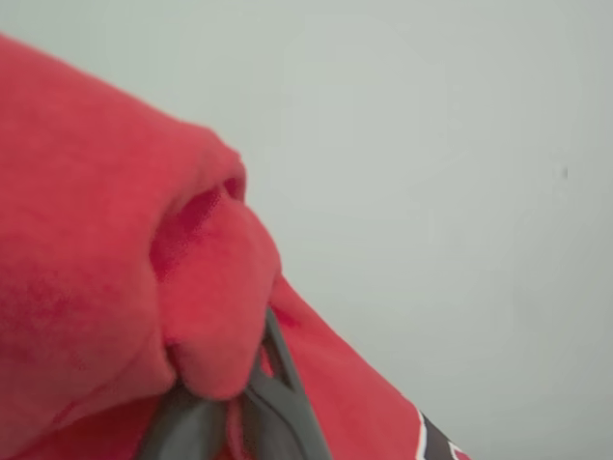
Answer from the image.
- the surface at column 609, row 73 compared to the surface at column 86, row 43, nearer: surface at column 609, row 73
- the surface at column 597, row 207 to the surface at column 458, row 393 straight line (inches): 9.5
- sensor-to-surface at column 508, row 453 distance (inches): 21.2
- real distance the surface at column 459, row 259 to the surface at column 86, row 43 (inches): 22.1
